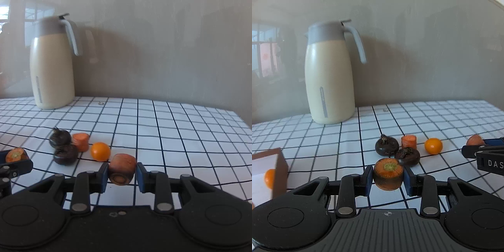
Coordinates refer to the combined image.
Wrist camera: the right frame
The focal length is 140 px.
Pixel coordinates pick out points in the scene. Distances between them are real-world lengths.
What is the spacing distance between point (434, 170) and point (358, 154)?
14.0 centimetres

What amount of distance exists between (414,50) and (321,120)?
0.38 m

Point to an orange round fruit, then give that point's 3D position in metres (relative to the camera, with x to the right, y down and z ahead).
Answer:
(433, 146), at (0.100, 0.036, 0.248)

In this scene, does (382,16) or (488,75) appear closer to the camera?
(382,16)

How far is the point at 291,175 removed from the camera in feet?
0.72

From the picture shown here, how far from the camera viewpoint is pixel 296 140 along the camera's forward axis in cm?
32.0

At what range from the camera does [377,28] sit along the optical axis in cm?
39.8

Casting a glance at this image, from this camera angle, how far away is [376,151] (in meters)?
0.28

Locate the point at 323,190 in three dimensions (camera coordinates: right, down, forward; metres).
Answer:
(-0.034, 0.039, 0.079)

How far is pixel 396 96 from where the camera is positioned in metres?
0.51

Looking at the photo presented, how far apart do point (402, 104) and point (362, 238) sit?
47.5cm

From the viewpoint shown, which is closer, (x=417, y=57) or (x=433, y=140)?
(x=433, y=140)

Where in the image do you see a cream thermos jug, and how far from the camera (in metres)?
(330,77), 0.327 metres

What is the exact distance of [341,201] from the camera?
0.07 m

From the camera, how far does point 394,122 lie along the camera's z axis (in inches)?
14.91

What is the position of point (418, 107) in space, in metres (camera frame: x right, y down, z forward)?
(0.134, -0.064, 0.468)

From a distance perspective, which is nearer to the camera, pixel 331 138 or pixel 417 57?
pixel 331 138

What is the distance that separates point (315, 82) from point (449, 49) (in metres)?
0.48

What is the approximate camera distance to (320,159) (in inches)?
10.21
